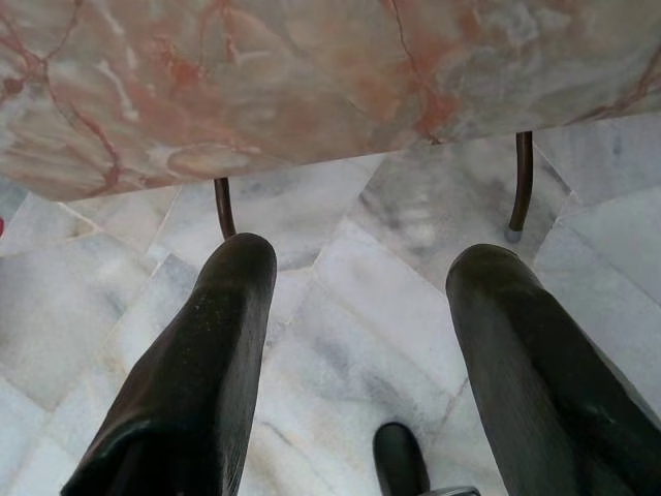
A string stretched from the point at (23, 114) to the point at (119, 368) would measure 47.0 cm.
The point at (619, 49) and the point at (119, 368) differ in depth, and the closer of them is the point at (619, 49).
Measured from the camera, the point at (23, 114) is 39.5 cm away.
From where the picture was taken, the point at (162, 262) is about 76.7 cm away.
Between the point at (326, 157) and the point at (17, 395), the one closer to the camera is the point at (326, 157).
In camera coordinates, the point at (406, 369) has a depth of 65.4 cm.
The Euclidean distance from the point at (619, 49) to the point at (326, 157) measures 31.2 cm.
